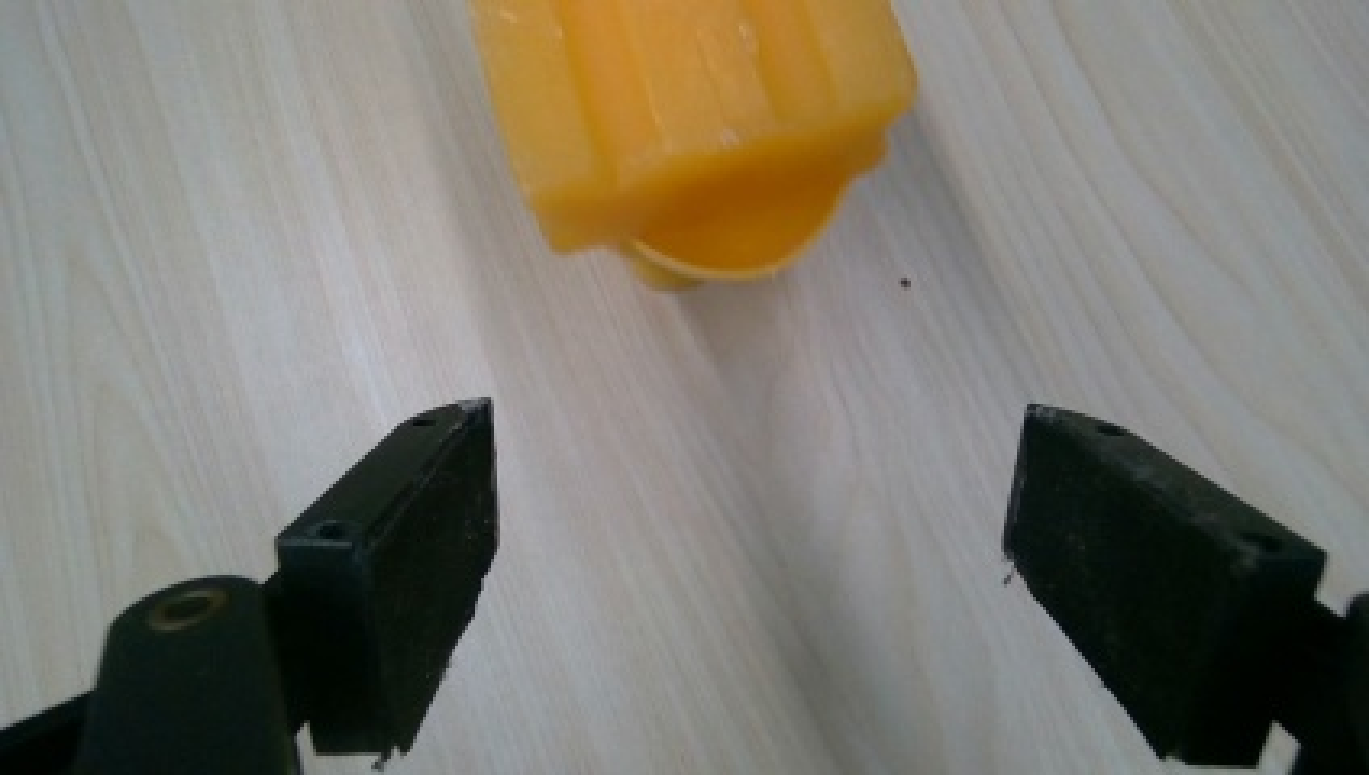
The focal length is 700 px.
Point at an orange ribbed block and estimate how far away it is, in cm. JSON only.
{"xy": [695, 111], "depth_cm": 11.3}
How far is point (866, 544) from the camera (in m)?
0.18
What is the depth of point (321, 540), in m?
0.06
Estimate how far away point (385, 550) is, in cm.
6.6
